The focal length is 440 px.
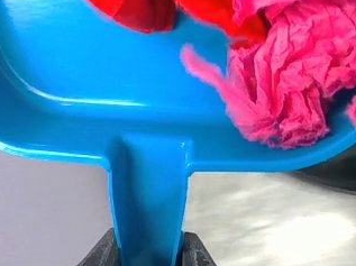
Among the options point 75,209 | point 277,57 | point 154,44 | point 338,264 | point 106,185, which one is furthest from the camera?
point 106,185

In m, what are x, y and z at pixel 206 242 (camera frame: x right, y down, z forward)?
(0.034, 0.132, 0.523)

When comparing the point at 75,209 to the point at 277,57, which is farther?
the point at 75,209

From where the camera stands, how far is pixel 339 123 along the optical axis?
0.352 ft

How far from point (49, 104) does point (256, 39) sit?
0.063 meters

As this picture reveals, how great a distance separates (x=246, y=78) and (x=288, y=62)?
0.036 ft

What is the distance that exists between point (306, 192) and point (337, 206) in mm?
37

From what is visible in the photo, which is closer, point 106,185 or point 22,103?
point 22,103

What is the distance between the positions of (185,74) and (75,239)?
16.20 inches

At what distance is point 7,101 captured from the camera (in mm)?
126

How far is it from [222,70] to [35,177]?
0.401m

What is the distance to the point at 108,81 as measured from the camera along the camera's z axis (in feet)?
0.425

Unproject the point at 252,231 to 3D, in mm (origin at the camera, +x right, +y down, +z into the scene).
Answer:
(87, 115, 501)

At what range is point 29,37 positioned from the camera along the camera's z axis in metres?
0.128

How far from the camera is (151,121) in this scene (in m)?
0.128

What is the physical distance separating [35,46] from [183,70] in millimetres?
43

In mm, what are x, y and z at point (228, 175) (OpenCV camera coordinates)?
(61, 52, 530)

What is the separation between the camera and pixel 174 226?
118mm

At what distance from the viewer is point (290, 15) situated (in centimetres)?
10.2

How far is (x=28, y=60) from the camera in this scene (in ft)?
0.426

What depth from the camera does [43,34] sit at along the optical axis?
12.8cm

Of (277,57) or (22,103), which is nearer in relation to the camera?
(277,57)

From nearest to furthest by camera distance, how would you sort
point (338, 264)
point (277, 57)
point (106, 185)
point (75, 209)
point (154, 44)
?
point (277, 57), point (154, 44), point (338, 264), point (75, 209), point (106, 185)
